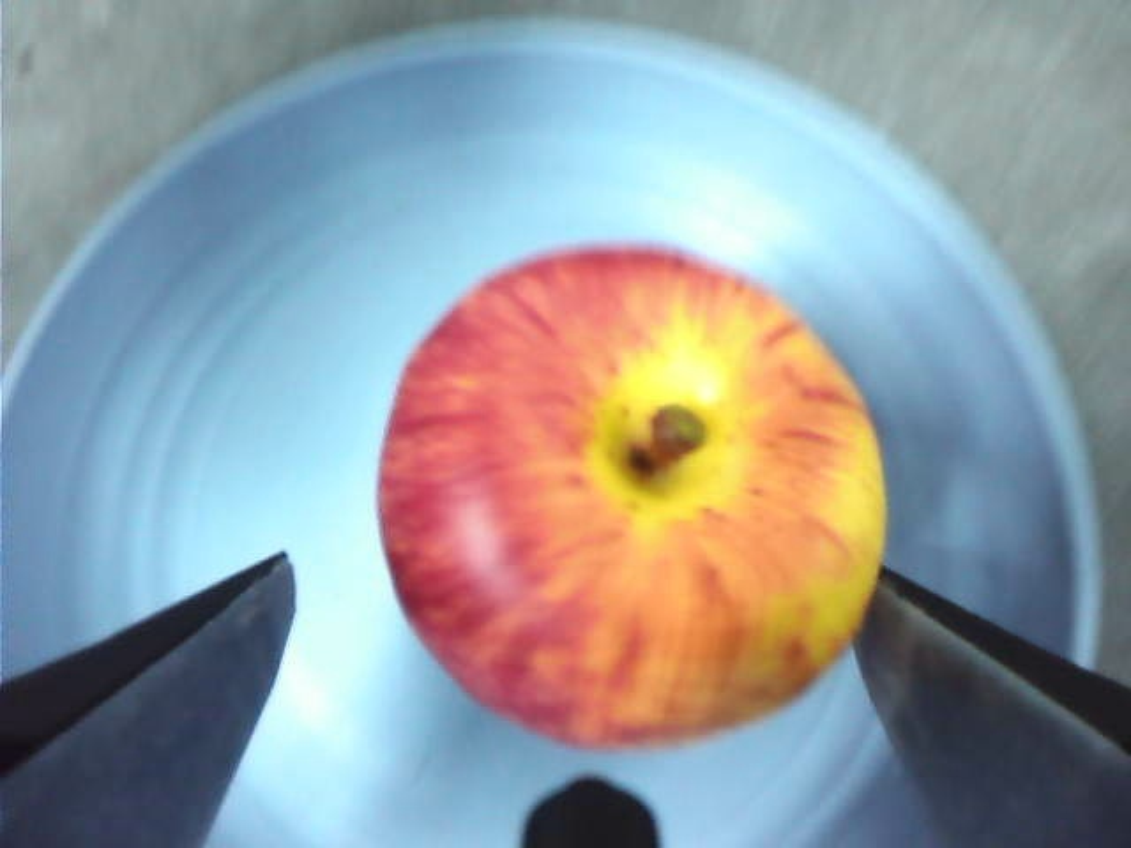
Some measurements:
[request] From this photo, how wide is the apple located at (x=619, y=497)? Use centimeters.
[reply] Approximately 6.4 cm
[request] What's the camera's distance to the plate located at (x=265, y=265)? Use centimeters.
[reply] Approximately 18.1 cm
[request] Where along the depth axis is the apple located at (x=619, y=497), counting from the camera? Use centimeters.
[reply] Approximately 9.5 cm
